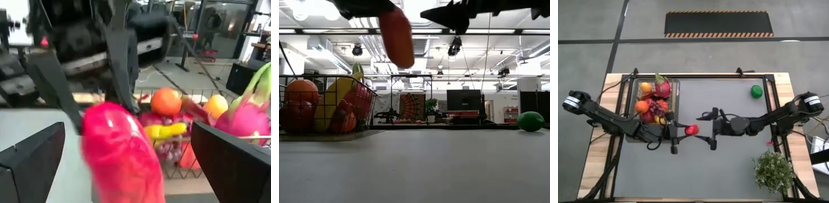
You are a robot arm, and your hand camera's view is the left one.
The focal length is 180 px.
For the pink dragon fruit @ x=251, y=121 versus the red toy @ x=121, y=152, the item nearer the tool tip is the red toy.
